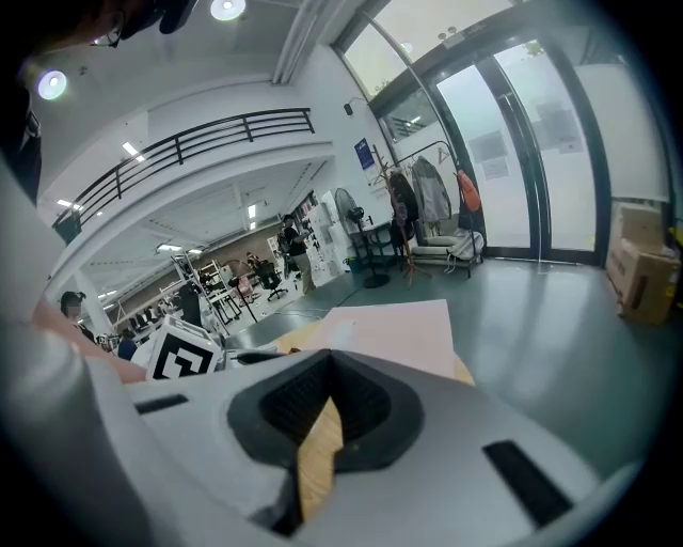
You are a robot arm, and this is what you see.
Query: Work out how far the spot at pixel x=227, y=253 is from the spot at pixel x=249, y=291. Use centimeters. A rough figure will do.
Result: Approx. 126 cm.
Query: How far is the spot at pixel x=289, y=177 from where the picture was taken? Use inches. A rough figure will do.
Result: Approx. 140 in.
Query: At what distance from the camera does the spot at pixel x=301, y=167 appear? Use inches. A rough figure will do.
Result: Approx. 128 in.
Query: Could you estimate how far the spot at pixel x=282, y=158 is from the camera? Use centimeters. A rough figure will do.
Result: Approx. 227 cm.
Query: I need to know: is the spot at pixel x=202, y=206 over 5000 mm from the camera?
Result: No.
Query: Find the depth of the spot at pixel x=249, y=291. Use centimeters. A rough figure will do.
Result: Approx. 441 cm.
